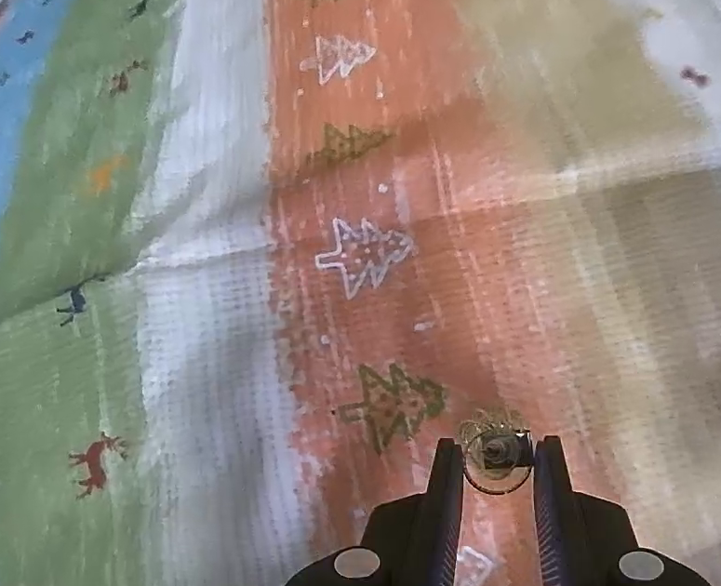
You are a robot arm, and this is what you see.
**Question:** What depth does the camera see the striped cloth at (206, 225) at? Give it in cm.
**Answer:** 26.7 cm or so.

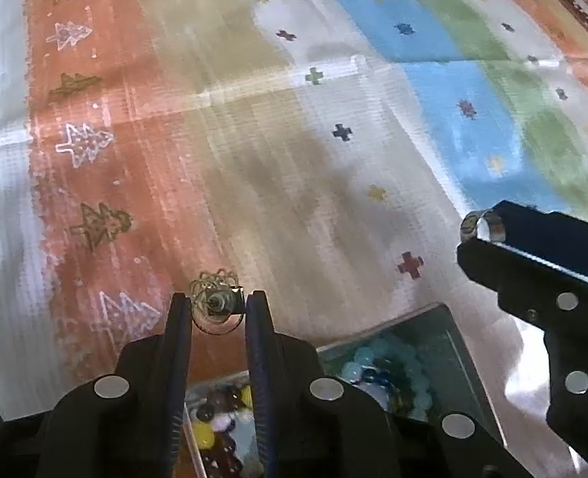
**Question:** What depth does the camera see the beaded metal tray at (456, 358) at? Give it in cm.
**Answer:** 20.8 cm or so.

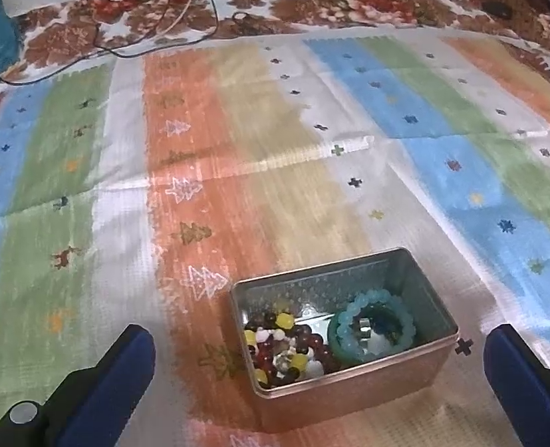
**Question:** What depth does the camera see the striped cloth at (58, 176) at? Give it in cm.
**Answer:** 46.7 cm or so.

